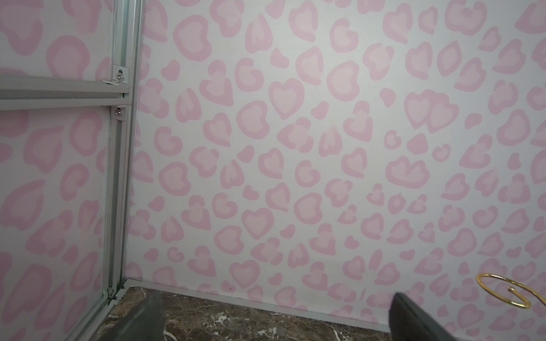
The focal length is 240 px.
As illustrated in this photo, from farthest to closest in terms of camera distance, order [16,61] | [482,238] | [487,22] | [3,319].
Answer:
1. [482,238]
2. [487,22]
3. [3,319]
4. [16,61]

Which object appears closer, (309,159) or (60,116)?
(60,116)

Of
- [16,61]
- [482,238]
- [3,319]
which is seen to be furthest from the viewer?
[482,238]

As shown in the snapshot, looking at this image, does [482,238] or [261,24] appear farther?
[482,238]

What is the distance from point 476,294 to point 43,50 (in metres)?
0.979

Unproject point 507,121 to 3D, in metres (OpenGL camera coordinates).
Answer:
(0.506, 0.098, -0.503)

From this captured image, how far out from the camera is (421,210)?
54.6cm

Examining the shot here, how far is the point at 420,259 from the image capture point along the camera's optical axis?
1.894ft

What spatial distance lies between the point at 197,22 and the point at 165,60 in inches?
3.53

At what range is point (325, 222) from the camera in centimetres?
54.6

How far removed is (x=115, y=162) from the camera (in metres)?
0.462

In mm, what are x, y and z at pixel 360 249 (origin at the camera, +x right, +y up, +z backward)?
(210, -178, -566)

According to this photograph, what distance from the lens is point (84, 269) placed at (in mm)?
461

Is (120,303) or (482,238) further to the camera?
(482,238)

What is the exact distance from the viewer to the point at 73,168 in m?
0.382

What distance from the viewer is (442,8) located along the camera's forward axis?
1.472 ft

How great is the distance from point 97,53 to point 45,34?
89 mm

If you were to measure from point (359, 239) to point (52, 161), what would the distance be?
1.945 ft

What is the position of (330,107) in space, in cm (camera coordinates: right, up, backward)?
(11.9, 12.1, -48.5)

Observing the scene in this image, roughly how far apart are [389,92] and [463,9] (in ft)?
0.626

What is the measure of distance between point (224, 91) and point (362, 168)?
32.9 centimetres

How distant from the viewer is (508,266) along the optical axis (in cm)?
58.7

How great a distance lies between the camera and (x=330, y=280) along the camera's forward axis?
58.4 centimetres
